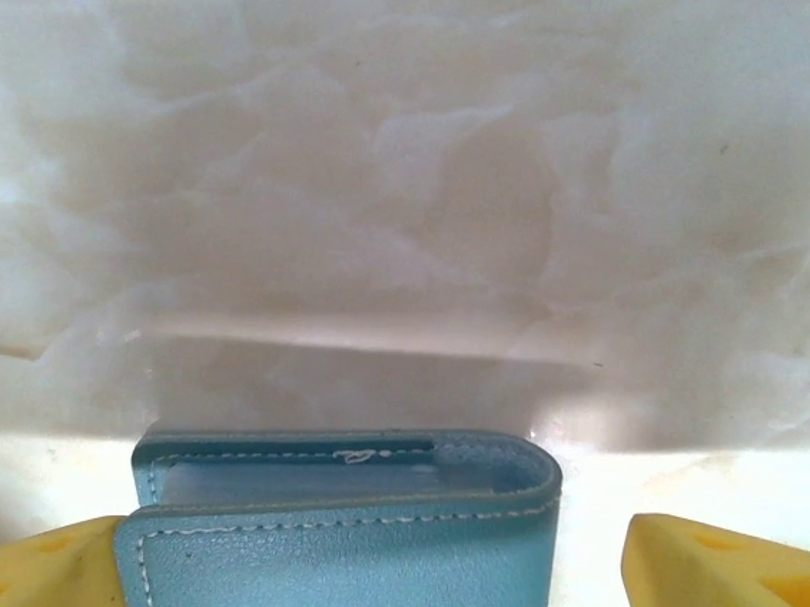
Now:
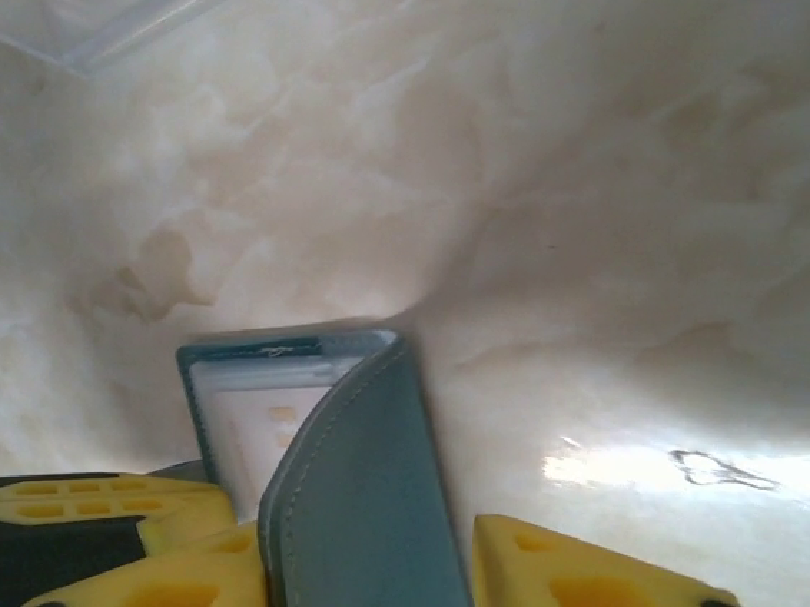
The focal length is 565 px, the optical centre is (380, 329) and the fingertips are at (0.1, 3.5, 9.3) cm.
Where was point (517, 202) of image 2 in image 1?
[573, 308]
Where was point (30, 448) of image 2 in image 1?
out of view
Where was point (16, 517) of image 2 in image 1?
out of view
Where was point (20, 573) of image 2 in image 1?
out of view
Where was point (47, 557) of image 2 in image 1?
out of view
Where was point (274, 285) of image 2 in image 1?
[172, 345]
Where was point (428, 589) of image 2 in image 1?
out of view
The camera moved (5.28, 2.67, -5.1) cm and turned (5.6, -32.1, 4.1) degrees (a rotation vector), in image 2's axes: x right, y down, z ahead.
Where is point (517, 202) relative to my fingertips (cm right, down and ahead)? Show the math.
In image 1: (573, 308)
Lens distortion: small
Without the rotation = (573, 308) rotated by (-5.6, 32.1, -4.1) degrees = (1075, 332)
Parallax in x = 1075 - 517 = 558 px
Pixels from centre = 1075 - 380 = 695 px
Depth = (focal length * move right - pixels from centre * move ahead) / parallax = (565 * 5.28 - 695 * (-5.1)) / 558 = (2983.2 - (-3544.5)) / 558 = 6527.7 / 558 = 11.7 cm
Right of the camera = (x - centre x) * depth / focal length = (517 - 380) * 11.7 / 565 = 2.8 cm
Down from the camera = (y - centre y) * depth / focal length = (202 - 329) * 11.7 / 565 = -2.6 cm
Offset = (right, down, depth) - fingertips = (2.8, -2.6, 11.7) - (0.1, 3.5, 9.3) = (2.7, -6.1, 2.4) cm
Between the fingers? no
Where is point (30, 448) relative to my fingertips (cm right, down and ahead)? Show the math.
In image 1: out of view, so can't triangulate
Estimated depth ≈ 26.5 cm
Right of the camera ≈ -16.6 cm
Down from the camera ≈ 5.7 cm
Offset = (right, down, depth) - fingertips = (-16.6, 5.7, 26.5) - (0.1, 3.5, 9.3) = (-16.7, 2.2, 17.2) cm
Between the fingers? no
